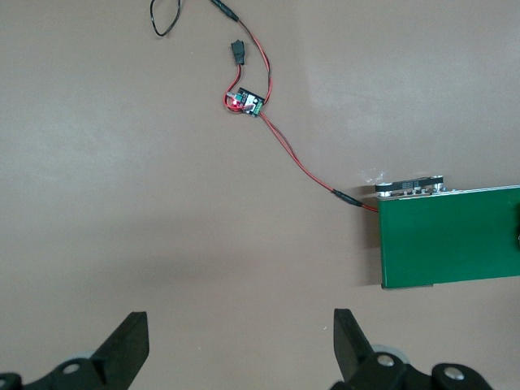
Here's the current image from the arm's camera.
How far away along the pointing direction is the small circuit board seen at (x=249, y=101) from the gripper fingertips, in cm? A rough figure will do. Digits only. Answer: 40
quick one: wrist camera frame, up or down for the fingers to point at the small circuit board seen at (x=249, y=101) Answer: up
